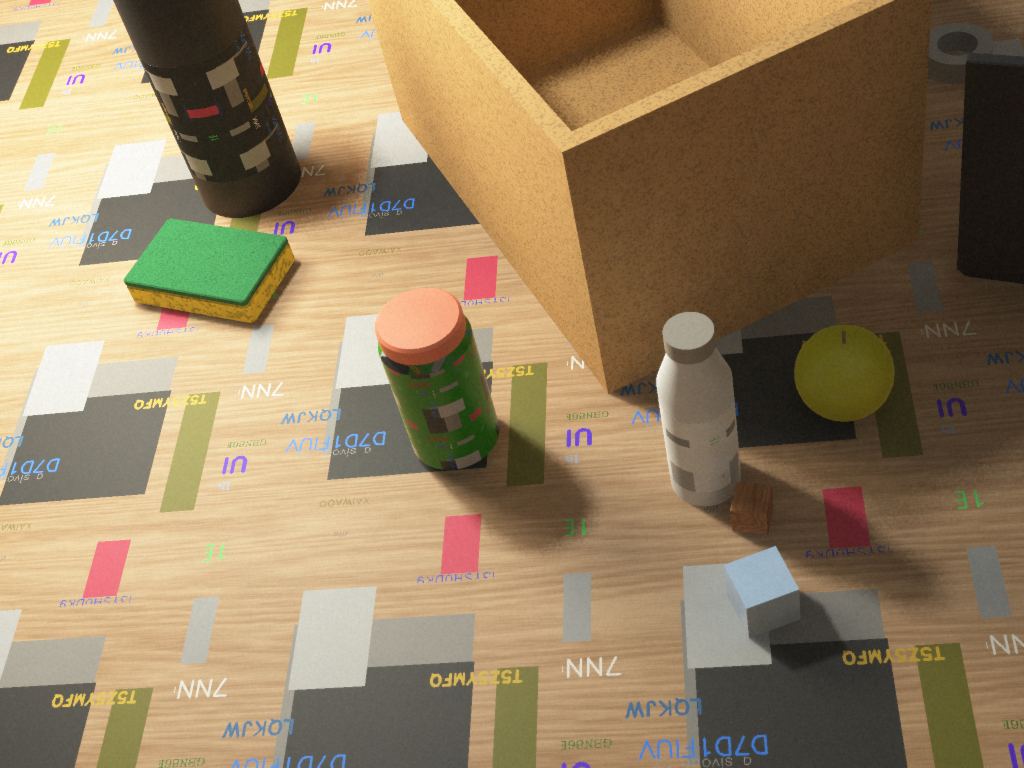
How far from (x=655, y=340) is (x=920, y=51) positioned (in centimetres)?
25.5

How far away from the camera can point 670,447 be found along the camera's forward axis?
0.888 metres

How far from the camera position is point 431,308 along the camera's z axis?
901 mm

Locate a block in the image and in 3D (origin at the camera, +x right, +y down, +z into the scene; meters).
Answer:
(762, 592), at (0.147, 0.122, 0.829)

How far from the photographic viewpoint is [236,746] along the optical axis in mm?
861

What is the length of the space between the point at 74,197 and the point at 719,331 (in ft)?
1.972

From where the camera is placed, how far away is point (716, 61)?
119.2cm

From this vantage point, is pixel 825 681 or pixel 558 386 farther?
pixel 558 386

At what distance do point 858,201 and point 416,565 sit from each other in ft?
1.286

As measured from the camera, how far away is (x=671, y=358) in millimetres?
829

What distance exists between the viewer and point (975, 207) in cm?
93.5

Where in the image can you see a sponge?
[210, 270]

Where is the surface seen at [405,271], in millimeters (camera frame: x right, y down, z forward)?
(-84, -88, 1112)

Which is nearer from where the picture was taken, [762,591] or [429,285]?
[762,591]

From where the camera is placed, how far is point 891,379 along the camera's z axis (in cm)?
91.3

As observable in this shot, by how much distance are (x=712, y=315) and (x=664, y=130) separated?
17.6 cm

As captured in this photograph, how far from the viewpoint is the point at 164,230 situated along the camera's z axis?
1.156m

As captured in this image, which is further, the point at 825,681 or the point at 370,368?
the point at 370,368

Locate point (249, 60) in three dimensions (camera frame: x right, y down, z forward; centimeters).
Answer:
(-20.5, -25.3, 110.9)
